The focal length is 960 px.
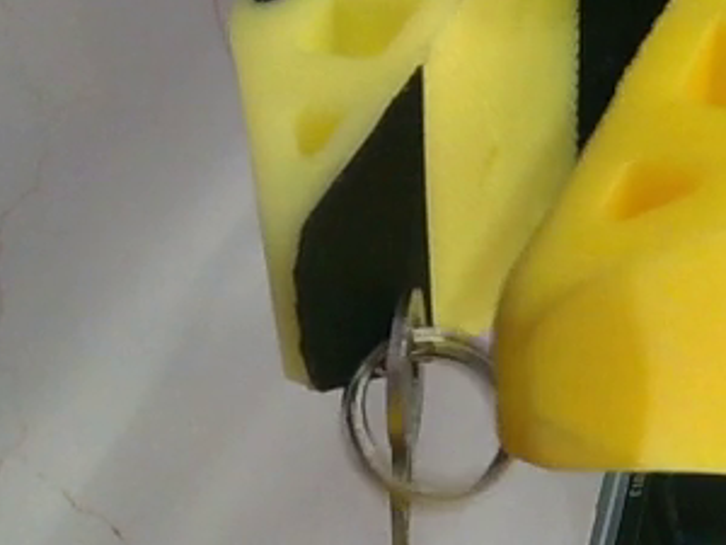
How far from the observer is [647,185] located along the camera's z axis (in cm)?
6.5

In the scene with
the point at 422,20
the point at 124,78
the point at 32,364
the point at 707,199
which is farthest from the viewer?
the point at 124,78

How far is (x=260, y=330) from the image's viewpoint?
0.952ft

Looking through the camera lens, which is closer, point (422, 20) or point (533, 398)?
point (533, 398)

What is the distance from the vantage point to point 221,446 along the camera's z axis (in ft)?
0.884

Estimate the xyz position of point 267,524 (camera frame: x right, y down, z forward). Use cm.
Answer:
(-2.7, 7.2, 27.5)

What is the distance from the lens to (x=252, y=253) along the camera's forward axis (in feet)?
0.969

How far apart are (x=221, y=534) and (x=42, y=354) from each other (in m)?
0.071

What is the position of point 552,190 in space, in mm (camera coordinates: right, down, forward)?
(23, -10, 113)

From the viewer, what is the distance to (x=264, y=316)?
293 millimetres

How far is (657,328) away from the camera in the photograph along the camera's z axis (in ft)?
0.200

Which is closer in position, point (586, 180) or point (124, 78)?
point (586, 180)

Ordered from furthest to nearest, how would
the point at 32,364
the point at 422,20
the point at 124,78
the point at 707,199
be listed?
1. the point at 124,78
2. the point at 32,364
3. the point at 422,20
4. the point at 707,199

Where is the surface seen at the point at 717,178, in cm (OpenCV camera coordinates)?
(2.3, -0.6, 6.2)

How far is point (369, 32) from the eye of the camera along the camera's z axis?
0.089m

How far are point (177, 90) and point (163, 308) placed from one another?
6.9cm

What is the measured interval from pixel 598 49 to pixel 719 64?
4.9 cm

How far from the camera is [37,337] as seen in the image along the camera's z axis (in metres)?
0.233

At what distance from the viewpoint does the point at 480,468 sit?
1.184 ft

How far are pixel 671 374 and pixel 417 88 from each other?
0.033 metres

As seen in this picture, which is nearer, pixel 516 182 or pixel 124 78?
pixel 516 182

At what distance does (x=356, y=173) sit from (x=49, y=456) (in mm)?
178
